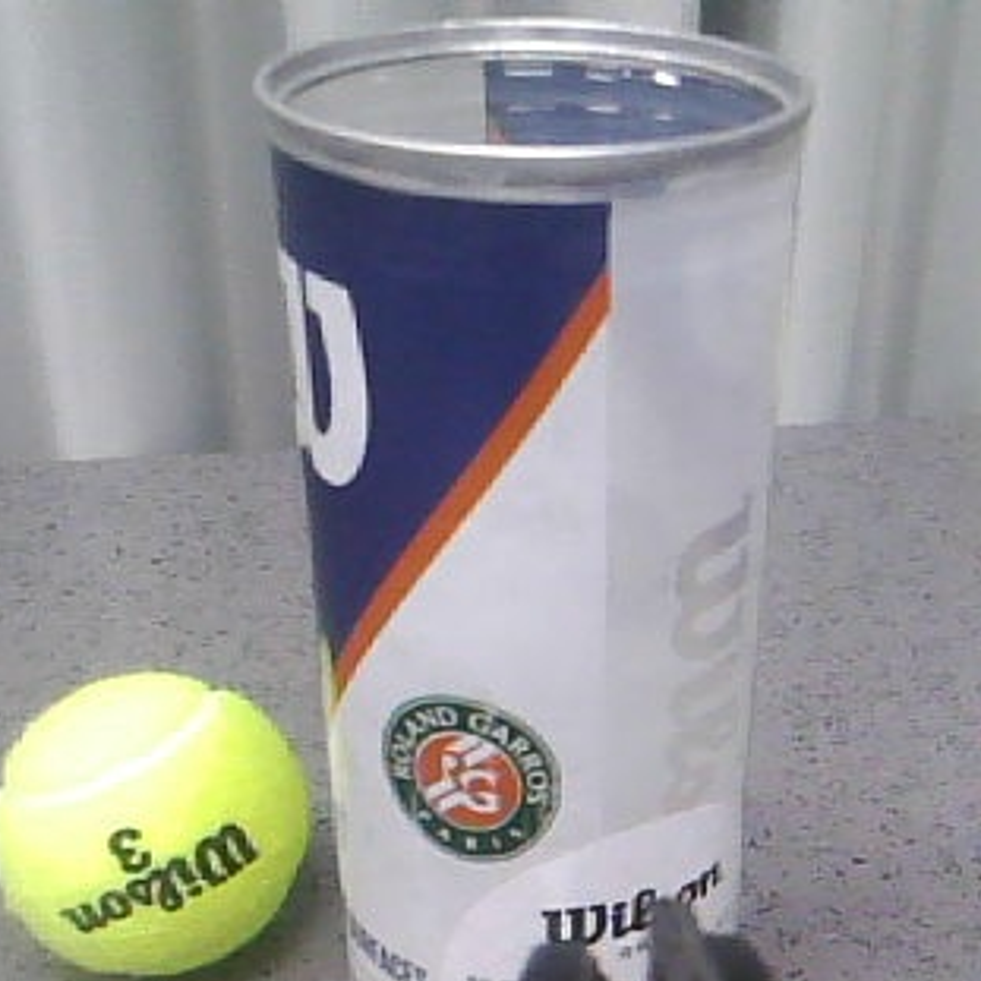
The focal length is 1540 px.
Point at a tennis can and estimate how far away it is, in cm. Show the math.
Pixel: (531, 588)
Edge pixels: (317, 598), (765, 553)
Apparent size = sqrt((765 - 317)^2 + (598 - 553)^2) = 450 px
Actual size: about 6.8 cm
Depth = focal length * actual size / apparent size = 1540 * 6.8 / 450 = 23.3 cm
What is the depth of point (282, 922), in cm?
37.7
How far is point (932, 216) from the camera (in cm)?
63.5
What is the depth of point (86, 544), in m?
0.532
